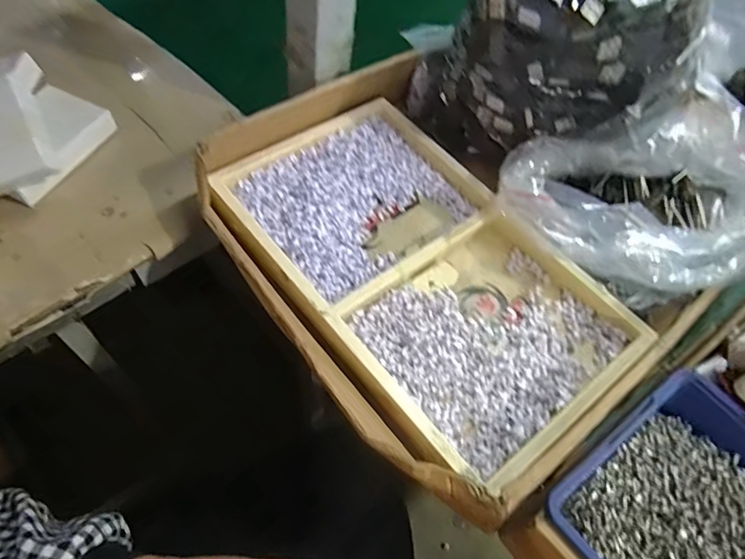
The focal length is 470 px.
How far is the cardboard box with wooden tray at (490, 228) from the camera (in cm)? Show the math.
Endpoints: (230, 126), (599, 425)
Actual size ~ 37.2 cm
Apparent size = sqrt((599 - 230)**2 + (425 - 126)**2) = 475 px
Distance = focal length * actual size / apparent size = 470 * 37.2 / 475 = 36.8 cm
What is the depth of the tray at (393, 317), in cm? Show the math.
Endpoints: (237, 161), (557, 450)
Actual size ~ 34.6 cm
Apparent size = sqrt((557 - 237)**2 + (450 - 161)**2) = 431 px
Distance = focal length * actual size / apparent size = 470 * 34.6 / 431 = 37.7 cm
